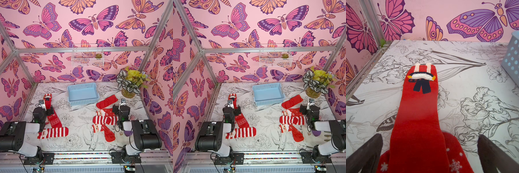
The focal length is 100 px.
the red sock @ column 415, row 104 along-axis offset from the gripper tips ... 3.5 in
the red sock @ column 415, row 104 left-right relation to gripper ... Left
